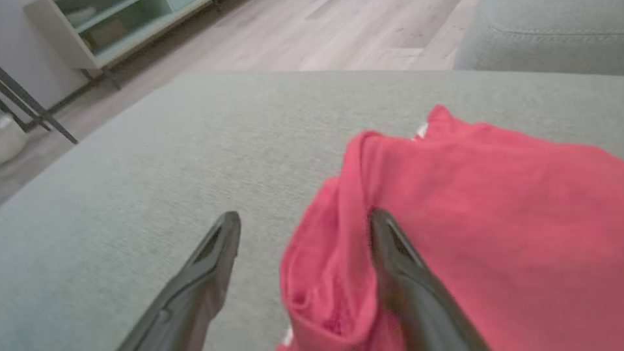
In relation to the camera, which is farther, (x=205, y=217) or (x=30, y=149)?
(x=30, y=149)

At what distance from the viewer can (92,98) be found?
177.3 cm

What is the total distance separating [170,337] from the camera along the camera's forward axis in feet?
0.206

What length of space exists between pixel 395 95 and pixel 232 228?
8.12 inches

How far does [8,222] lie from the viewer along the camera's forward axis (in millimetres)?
299

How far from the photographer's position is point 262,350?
13.4 cm

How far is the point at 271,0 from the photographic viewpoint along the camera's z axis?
81.87 inches

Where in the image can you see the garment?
(534, 246)

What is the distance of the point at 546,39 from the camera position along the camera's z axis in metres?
0.352

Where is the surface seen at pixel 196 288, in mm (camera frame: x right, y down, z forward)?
(-28, 28, 76)

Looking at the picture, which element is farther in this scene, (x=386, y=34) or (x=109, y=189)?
(x=386, y=34)

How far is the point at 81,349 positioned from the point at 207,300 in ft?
0.483

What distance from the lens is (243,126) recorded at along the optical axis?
0.943 ft

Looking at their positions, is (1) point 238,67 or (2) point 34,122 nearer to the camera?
(1) point 238,67

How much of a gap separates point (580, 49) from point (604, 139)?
0.233 m

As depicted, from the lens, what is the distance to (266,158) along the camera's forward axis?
0.780 feet

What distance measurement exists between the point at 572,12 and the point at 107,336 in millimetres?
497

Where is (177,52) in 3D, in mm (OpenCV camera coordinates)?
(-791, -721, 1885)
